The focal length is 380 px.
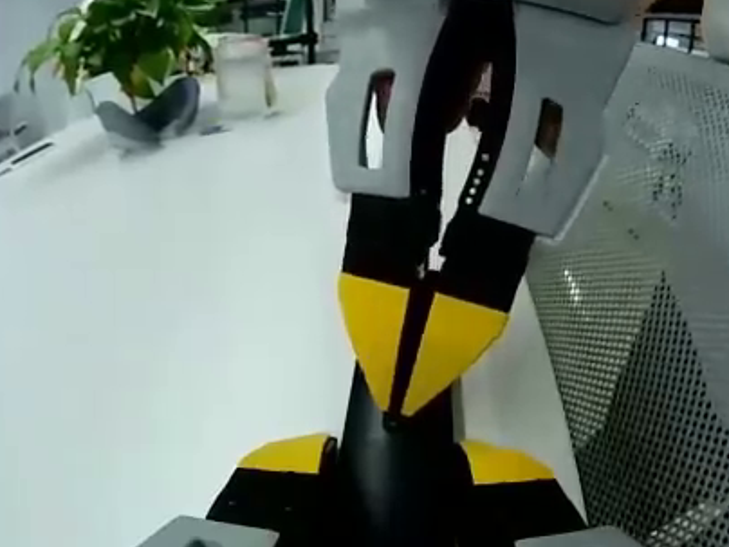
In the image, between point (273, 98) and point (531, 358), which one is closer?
point (531, 358)

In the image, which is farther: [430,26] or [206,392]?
[206,392]

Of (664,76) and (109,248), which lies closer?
(664,76)

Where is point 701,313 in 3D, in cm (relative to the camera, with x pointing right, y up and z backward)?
(13.3, -1.8, -10.8)

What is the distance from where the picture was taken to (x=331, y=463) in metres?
0.102

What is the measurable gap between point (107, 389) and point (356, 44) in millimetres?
178

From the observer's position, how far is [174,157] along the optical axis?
16.77 inches

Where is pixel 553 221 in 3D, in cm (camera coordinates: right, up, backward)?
(4.6, 1.3, -8.5)

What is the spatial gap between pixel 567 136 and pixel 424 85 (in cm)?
3.8

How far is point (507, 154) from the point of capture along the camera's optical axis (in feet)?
0.277

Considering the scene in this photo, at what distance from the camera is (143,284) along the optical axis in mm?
214

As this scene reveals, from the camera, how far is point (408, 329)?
0.344 feet

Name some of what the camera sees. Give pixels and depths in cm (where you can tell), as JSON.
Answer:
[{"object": "black remote control", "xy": [390, 529], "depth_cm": 8.5}, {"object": "pale jar", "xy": [242, 73], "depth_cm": 50.8}, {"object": "potted plant", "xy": [138, 38], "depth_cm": 42.4}, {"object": "white table", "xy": [76, 345]}]

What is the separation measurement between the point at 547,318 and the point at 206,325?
0.607 feet

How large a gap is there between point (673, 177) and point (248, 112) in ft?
1.892

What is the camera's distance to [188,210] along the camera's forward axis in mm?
298

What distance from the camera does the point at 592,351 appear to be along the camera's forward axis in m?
0.159

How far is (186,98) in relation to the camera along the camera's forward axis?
0.499 meters
